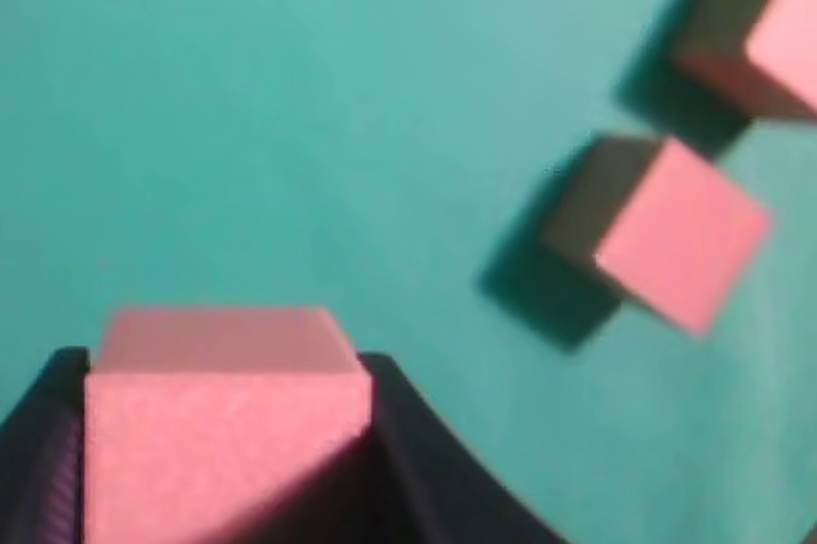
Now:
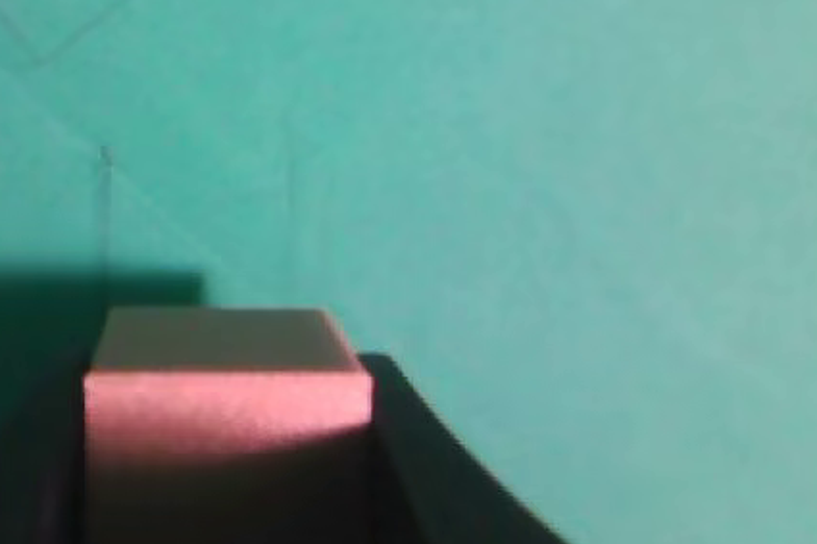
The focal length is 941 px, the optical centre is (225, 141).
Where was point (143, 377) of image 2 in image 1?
moved
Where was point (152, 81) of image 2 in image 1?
out of view
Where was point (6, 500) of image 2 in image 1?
on the gripper
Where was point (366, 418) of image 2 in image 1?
on the gripper
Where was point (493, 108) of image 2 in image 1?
out of view
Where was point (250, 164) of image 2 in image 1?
out of view
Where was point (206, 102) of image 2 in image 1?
out of view
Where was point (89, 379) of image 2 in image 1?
on the gripper
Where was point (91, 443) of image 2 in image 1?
on the gripper
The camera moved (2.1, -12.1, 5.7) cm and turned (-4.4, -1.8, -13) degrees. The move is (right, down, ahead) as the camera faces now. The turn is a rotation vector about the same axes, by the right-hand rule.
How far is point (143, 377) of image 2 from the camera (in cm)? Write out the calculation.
Match in image 1: it moved, so can't triangulate
Estimated depth ≈ 9.8 cm
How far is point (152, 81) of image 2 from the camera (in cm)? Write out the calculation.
Match in image 1: out of view, so can't triangulate
Estimated depth ≈ 14.5 cm
